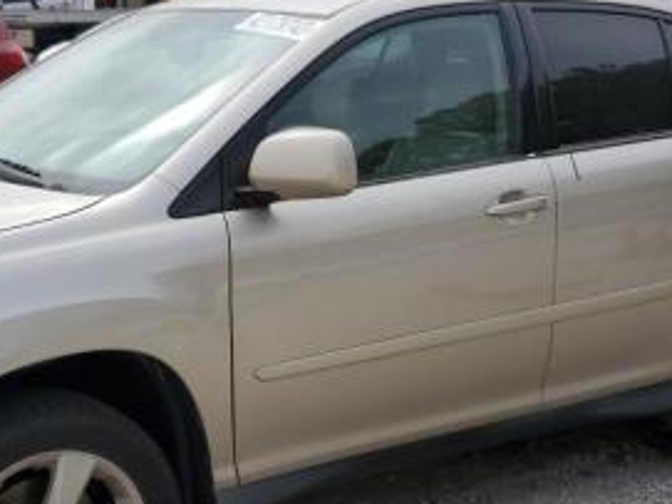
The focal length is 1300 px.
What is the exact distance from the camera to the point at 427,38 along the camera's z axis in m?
3.98

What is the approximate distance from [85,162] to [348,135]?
749 mm

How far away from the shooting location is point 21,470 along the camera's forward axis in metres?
3.08

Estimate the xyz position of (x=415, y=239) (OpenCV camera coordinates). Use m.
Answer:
(0.22, -0.03, 3.74)

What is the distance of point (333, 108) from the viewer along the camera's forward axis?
372 cm

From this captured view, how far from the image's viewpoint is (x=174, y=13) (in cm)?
432

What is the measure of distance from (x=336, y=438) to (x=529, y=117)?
47.4 inches

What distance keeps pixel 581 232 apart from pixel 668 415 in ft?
3.22

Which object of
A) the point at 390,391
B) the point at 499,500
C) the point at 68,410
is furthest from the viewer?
the point at 499,500

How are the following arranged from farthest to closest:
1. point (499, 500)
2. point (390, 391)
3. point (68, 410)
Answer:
point (499, 500), point (390, 391), point (68, 410)

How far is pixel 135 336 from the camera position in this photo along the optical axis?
3.19 meters

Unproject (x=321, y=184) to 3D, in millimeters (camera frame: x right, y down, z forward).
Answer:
(-40, -167, 3283)

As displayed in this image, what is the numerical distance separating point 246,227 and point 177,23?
3.56 feet

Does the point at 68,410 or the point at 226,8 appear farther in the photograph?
the point at 226,8

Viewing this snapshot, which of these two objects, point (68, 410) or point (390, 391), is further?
point (390, 391)

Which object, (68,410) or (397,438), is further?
(397,438)

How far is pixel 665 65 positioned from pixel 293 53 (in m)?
1.53

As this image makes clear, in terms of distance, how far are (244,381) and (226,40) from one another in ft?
3.61

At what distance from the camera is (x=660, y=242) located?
4.36m

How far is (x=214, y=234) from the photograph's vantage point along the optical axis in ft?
11.0

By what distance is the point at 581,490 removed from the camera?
4.65 meters

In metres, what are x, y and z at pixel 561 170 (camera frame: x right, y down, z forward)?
(0.69, -0.25, 4.11)

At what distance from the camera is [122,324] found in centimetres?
317
